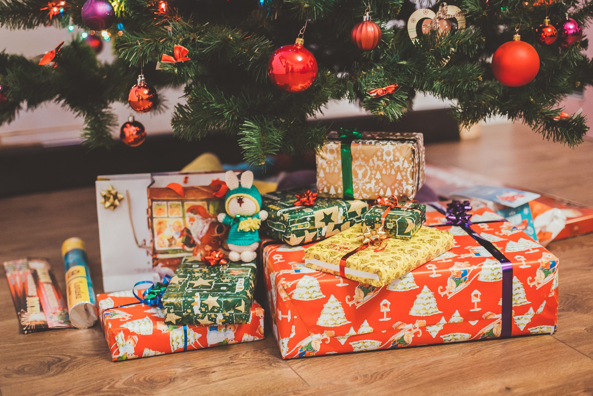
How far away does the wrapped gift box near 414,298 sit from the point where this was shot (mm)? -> 1088 mm
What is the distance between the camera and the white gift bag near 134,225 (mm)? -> 1284 mm
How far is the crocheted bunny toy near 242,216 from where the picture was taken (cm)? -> 121.1 cm
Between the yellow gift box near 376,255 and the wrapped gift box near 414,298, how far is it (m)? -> 0.080 m
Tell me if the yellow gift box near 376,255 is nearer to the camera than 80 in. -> yes
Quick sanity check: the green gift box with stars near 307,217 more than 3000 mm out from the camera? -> no
